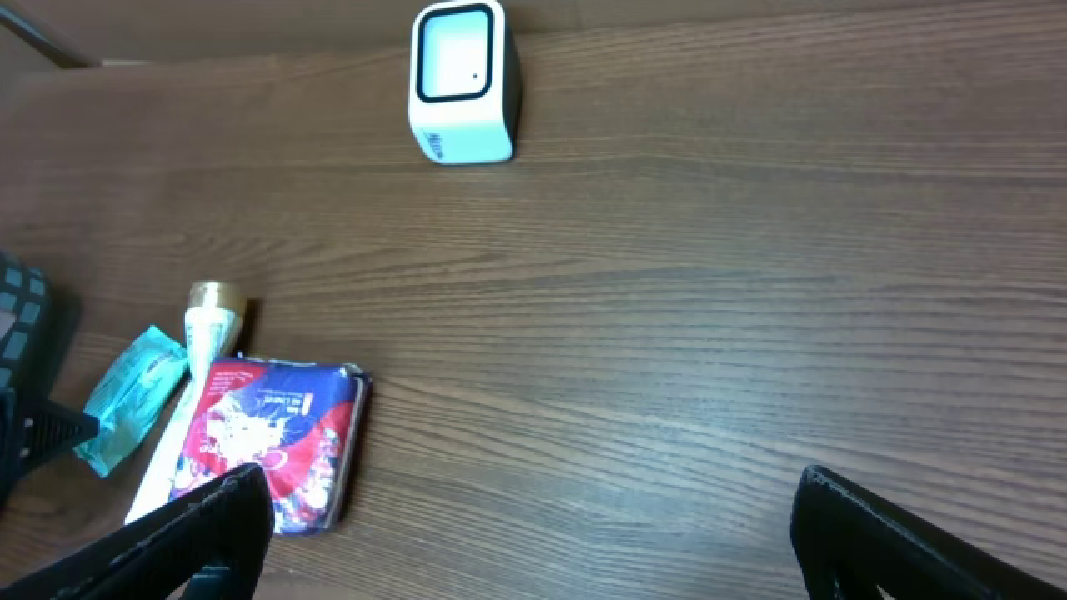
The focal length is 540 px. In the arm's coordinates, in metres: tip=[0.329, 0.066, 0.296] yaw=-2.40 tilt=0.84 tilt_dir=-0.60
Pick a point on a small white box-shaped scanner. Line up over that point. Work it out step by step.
Small white box-shaped scanner: pixel (464, 99)
Where the gripper would land: (640, 508)
Offset right in the image ~ -0.121 m
Offset up in the image ~ 0.328 m
Image right, in the arm's axes = (cos(yaw), sin(yaw)) = (cos(-2.40), sin(-2.40)) = (-0.737, -0.675)
Image up, in the arm's axes = (-sin(yaw), cos(yaw)) = (0.675, -0.737)
Move = offset right * image right + offset up * image up = -0.121 * (-0.737, -0.675) + 0.328 * (0.675, -0.737) = (0.311, -0.160) m
New position = tip + move = (0.329, 0.066) + (0.311, -0.160) = (0.640, -0.094) m
Distance to move = sqrt(0.311**2 + (-0.160)**2) = 0.350 m
Lined up to begin with (within 0.02 m)? 0.350 >= 0.02, so no
